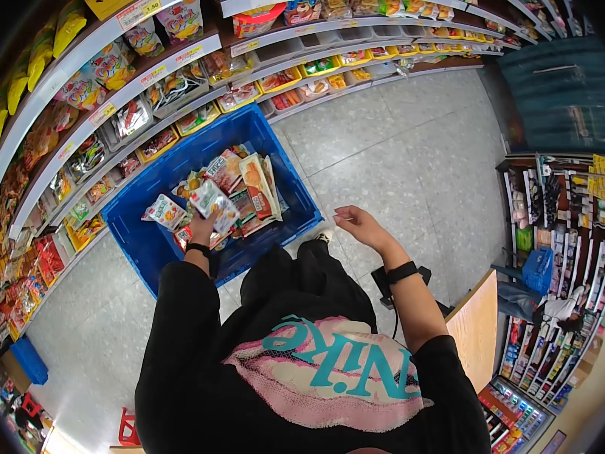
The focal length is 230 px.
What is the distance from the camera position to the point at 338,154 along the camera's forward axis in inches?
55.10

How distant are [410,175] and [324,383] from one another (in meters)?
1.611

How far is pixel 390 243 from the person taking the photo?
441mm

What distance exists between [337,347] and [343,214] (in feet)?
1.134

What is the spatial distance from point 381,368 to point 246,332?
0.590 ft

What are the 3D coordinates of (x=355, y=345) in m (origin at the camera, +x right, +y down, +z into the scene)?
(0.070, 0.157, 0.274)

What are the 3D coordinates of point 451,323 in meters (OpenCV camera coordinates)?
(0.775, 0.494, 0.943)

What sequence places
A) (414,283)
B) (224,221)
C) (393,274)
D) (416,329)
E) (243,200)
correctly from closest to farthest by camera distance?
(416,329)
(414,283)
(393,274)
(224,221)
(243,200)

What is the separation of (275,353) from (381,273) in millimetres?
312

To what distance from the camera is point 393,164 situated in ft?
4.858

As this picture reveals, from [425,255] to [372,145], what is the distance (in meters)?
0.963

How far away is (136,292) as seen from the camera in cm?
122.0

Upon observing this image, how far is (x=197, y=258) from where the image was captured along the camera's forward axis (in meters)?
0.500

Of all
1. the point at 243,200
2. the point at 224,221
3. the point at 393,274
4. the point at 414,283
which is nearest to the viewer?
the point at 414,283

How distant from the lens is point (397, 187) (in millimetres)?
1515

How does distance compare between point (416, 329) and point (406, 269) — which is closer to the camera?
point (416, 329)

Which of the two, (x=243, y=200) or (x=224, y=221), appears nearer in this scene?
(x=224, y=221)

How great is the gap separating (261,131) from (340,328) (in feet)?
1.932

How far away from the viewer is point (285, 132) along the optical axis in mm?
1326

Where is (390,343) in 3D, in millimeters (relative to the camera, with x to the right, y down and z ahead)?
(127, 168, 286)

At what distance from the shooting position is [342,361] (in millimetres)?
246

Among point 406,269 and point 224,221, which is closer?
point 406,269

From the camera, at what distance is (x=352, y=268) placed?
60.94 inches
